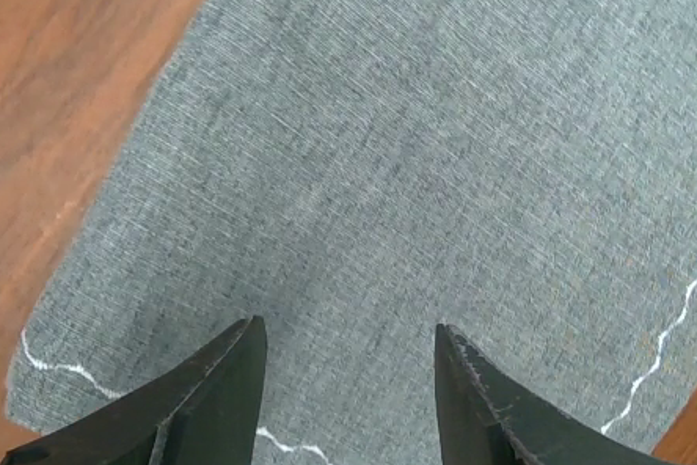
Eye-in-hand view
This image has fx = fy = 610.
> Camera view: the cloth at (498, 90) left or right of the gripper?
right
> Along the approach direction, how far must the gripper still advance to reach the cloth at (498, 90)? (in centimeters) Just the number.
10.9
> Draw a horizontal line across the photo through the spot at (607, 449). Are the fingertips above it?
yes
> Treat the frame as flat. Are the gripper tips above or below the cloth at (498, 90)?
below
